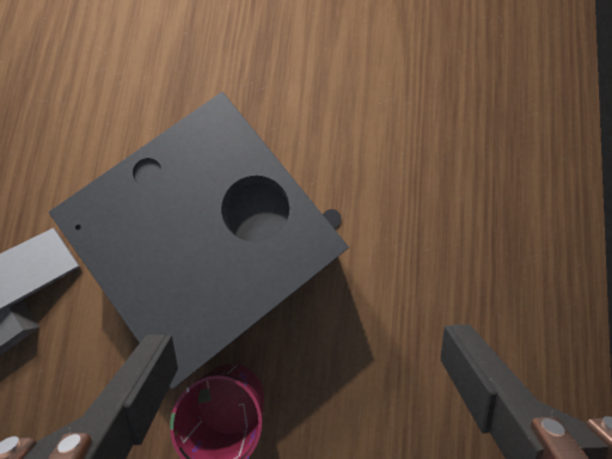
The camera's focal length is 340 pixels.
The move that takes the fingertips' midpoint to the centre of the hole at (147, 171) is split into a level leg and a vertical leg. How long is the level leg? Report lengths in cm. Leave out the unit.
17.0
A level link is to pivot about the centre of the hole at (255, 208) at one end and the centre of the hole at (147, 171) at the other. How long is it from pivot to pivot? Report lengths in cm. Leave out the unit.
9.3
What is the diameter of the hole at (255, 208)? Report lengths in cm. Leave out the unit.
5.5
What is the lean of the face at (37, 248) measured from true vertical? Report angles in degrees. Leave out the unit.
72
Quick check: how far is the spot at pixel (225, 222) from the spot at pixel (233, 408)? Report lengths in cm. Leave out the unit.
17.8
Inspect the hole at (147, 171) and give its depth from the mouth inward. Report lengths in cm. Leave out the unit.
0.3
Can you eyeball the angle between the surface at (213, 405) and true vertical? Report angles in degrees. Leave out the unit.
90
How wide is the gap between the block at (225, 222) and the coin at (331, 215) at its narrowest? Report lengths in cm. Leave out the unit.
0.8
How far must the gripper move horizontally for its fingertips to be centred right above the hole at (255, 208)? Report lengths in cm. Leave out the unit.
9.2
